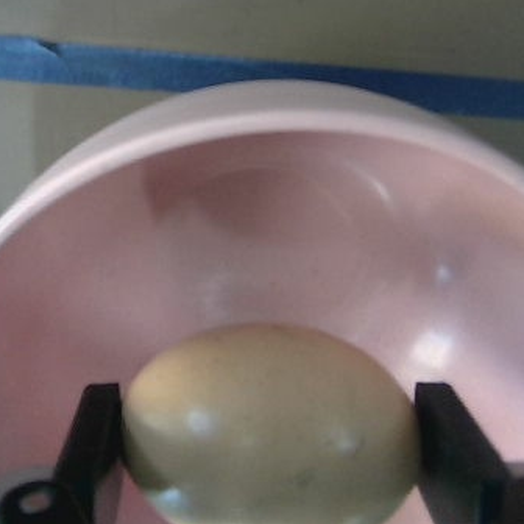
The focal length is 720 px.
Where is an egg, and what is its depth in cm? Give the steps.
Pixel: (262, 426)
Edge pixels: (123, 428), (415, 428)
Size in the image = 415 - 123 = 292 px
Physical size ≈ 5.5 cm
Depth = focal length × physical size / size in the image = 720 × 5.5 / 292 = 13.6 cm
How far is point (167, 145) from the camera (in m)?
0.105
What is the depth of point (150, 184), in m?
0.161
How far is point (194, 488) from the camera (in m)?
0.127
